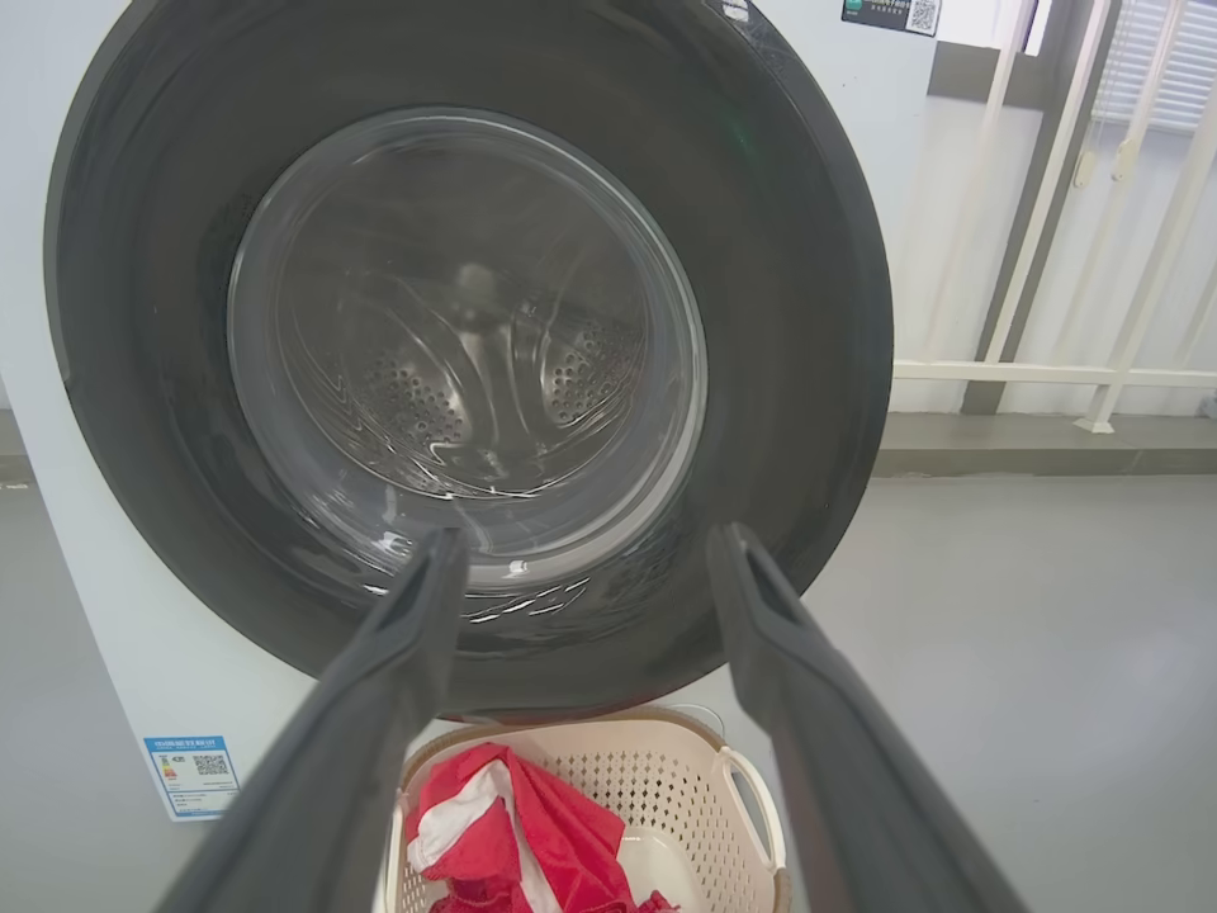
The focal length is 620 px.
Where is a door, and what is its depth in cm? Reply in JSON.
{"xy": [791, 318], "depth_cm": 32.5}
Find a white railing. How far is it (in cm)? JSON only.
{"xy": [1108, 373], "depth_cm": 148.6}
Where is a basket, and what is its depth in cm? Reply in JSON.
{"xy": [715, 775], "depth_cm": 52.9}
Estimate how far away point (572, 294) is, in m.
0.418
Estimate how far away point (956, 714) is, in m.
0.738
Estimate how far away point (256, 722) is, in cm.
51.7
